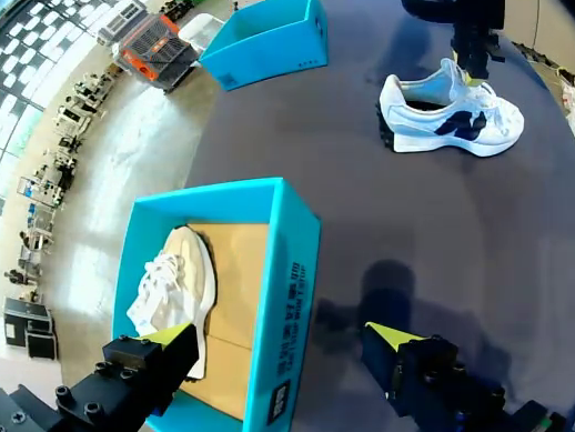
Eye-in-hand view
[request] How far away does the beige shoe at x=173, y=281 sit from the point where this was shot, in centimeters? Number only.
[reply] 33.1
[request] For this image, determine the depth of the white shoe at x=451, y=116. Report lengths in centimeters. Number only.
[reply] 25.3
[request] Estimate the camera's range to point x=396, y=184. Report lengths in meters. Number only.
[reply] 0.335
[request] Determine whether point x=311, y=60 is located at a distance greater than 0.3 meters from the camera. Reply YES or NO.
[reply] YES
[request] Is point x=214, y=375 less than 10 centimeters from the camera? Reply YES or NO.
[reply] NO
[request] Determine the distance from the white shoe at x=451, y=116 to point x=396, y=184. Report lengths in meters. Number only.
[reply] 0.142
